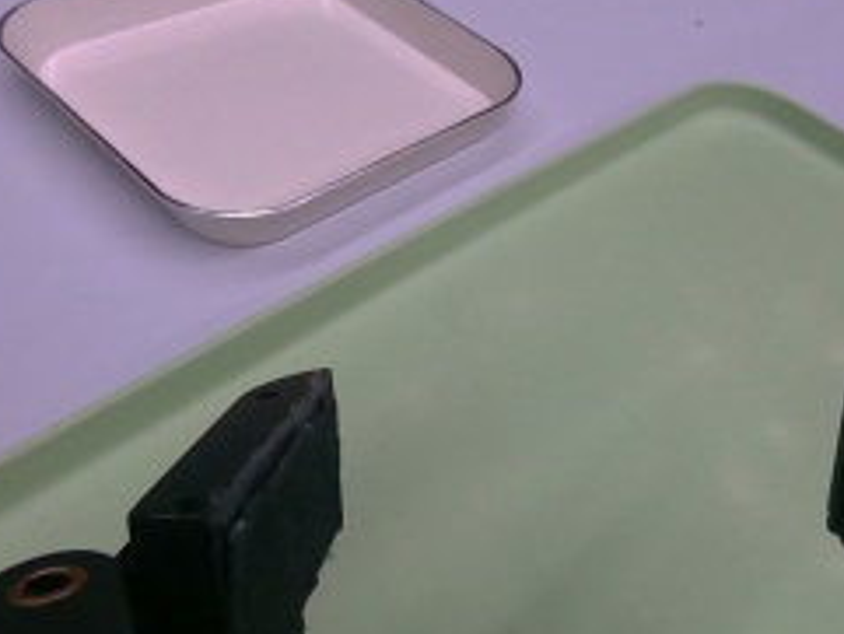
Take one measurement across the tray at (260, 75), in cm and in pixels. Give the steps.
Real size: about 15.2 cm
Opposite edges: (94, 134), (478, 38)
Size in pixels = sqrt((478 - 94)^2 + (134 - 38)^2) = 396 px
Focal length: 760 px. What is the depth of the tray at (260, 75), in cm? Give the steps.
Distance = focal length * real size / size in pixels = 760 * 15.2 / 396 = 29.2 cm
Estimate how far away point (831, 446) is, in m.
0.229
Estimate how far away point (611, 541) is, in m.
0.198
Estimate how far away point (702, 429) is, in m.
0.225
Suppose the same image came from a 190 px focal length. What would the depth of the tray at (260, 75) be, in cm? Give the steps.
Distance = focal length * real size / size in pixels = 190 * 15.2 / 396 = 7.3 cm
